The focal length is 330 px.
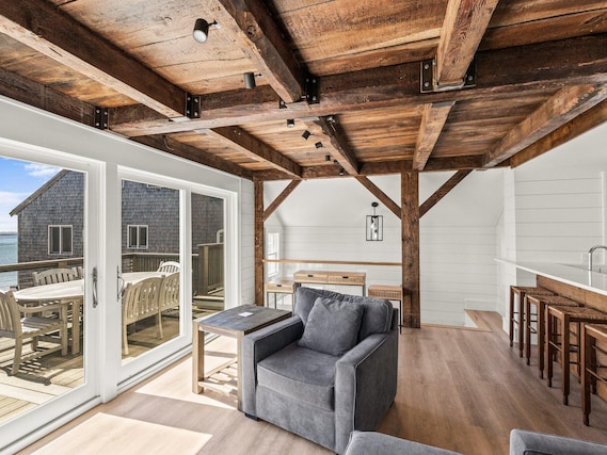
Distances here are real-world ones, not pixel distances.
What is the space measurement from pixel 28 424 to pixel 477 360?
3969mm

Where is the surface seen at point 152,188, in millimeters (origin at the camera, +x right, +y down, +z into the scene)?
(-1586, -413, 3418)

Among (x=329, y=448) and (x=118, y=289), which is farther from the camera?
(x=118, y=289)

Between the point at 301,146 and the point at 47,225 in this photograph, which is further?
the point at 301,146

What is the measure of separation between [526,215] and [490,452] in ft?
9.61

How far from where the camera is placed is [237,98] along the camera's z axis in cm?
223

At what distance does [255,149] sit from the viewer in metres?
3.52

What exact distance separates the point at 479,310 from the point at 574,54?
5.22 m

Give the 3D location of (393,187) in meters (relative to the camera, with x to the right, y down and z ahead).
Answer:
(1.55, -0.70, 5.81)

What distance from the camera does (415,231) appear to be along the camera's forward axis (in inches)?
185

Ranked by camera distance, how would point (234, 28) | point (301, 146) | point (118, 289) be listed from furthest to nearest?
1. point (301, 146)
2. point (118, 289)
3. point (234, 28)

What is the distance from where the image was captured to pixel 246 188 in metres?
5.29

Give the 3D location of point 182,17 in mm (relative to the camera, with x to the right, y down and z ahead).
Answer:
(-542, -942, 1471)

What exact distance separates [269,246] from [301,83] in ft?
17.6

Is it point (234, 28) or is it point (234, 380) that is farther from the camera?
point (234, 380)

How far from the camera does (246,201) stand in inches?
208

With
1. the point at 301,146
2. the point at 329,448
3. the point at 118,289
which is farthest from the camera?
the point at 301,146

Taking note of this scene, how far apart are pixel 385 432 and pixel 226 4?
2673mm

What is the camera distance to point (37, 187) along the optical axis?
7.67 feet

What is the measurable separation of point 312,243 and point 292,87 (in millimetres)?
5350

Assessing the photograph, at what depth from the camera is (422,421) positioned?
8.09ft

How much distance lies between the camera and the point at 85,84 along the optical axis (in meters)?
2.18

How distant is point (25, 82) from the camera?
208 centimetres
